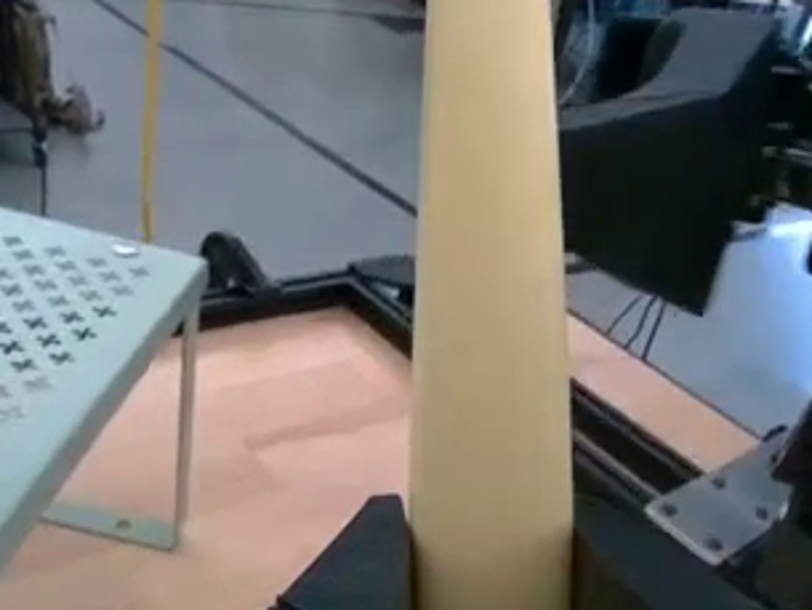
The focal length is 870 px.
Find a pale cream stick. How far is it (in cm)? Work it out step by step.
Position in the image: (491, 366)
Edges: (416, 342), (565, 342)
Size in pixels = 565 - 416 = 149 px
Real size ~ 1.6 cm
Distance from the camera = focal length * real size / size in pixels = 870 * 1.6 / 149 = 9.3 cm
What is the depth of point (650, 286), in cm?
16.2
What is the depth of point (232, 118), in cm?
378.0
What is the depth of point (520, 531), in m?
0.092
